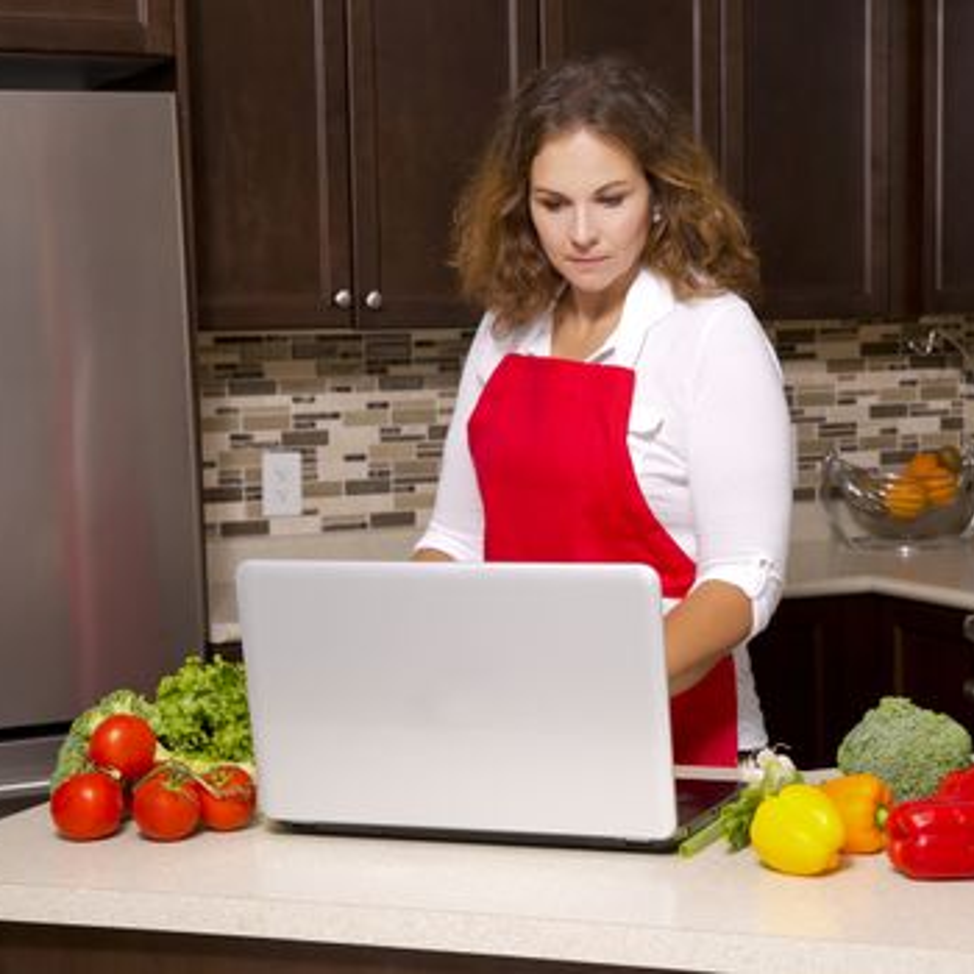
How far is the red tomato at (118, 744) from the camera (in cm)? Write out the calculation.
Endpoints: (127, 713), (127, 783)
Real size ≈ 6.8 cm
Apparent size = 783 - 713 = 70 px
Focal length ≈ 2180 px
Depth = focal length * real size / apparent size = 2180 * 6.8 / 70 = 211.8 cm
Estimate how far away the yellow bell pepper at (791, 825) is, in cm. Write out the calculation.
Endpoints: (749, 831), (845, 832)
Real size ≈ 8.4 cm
Apparent size = sqrt((845 - 749)^2 + (832 - 831)^2) = 96 px
Depth = focal length * real size / apparent size = 2180 * 8.4 / 96 = 190.8 cm
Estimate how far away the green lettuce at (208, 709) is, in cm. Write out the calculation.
Endpoints: (215, 654), (215, 761)
Real size ≈ 10.8 cm
Apparent size = 761 - 654 = 107 px
Depth = focal length * real size / apparent size = 2180 * 10.8 / 107 = 220.0 cm
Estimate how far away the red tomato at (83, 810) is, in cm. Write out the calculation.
Endpoints: (49, 806), (126, 806)
Real size ≈ 7.3 cm
Apparent size = 126 - 49 = 77 px
Depth = focal length * real size / apparent size = 2180 * 7.3 / 77 = 206.7 cm
